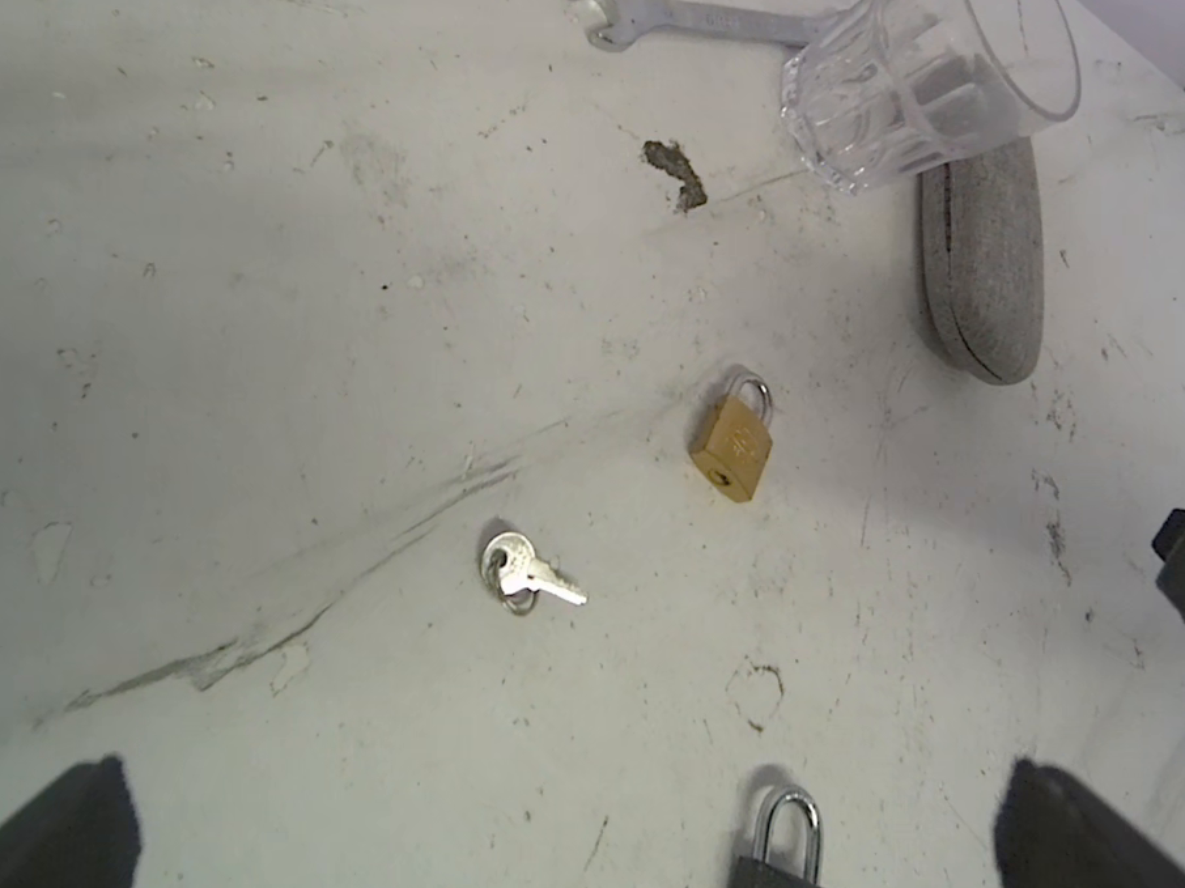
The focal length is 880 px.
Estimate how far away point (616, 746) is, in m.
0.244
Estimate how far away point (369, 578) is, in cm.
21.7
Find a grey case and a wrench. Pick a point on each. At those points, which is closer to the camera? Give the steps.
Grey case: at (978, 195), depth ≈ 39.5 cm
Wrench: at (620, 16), depth ≈ 32.4 cm
Compare the depths: 32.4 < 39.5
Answer: wrench
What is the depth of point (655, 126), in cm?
32.8
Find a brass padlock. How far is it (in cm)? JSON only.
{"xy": [734, 451], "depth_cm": 28.9}
